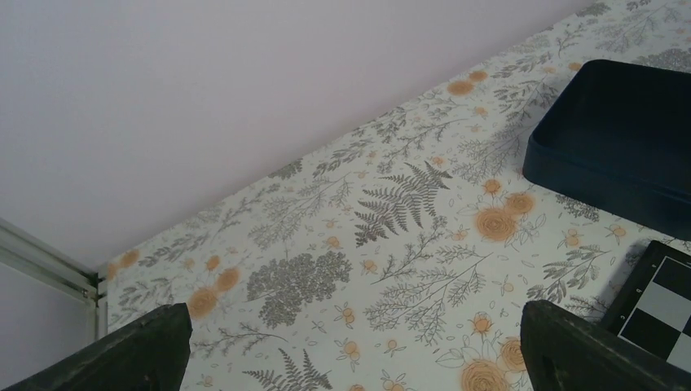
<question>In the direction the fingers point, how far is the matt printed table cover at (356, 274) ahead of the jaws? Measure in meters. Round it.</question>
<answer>I'd say 0.26 m.</answer>
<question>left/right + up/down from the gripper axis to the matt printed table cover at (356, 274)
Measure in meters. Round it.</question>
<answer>Shift 0.01 m to the right and 0.18 m down.</answer>
